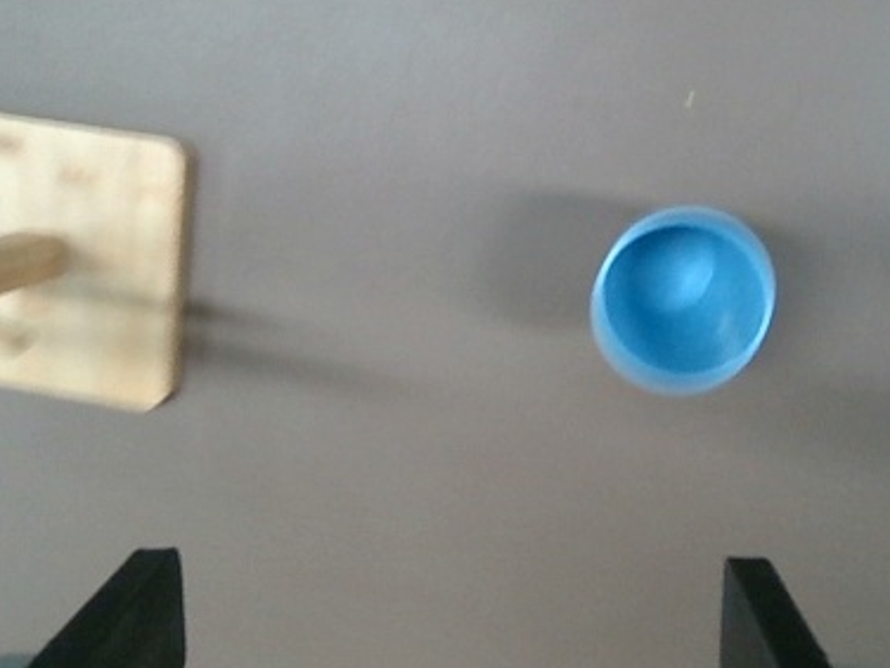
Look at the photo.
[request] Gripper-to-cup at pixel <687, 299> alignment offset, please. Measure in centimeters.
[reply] The offset is 10.7 cm right and 1.1 cm up.
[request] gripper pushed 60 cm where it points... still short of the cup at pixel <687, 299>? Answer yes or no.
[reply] No
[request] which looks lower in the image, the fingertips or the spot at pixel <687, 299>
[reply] The fingertips are lower in the image.
